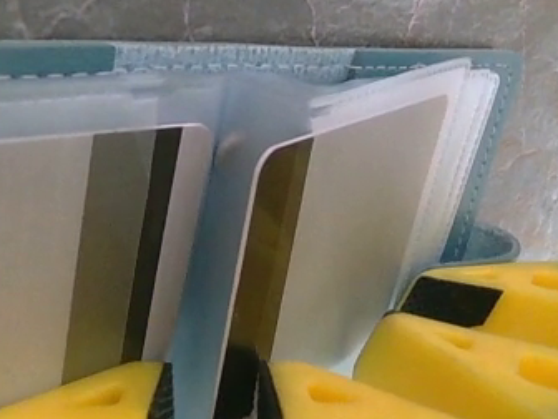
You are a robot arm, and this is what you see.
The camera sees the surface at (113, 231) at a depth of 7.4 centimeters.
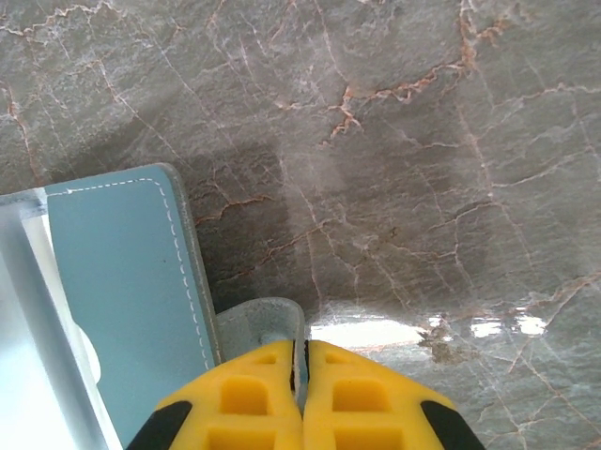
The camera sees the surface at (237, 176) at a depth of 10.7 centimeters.
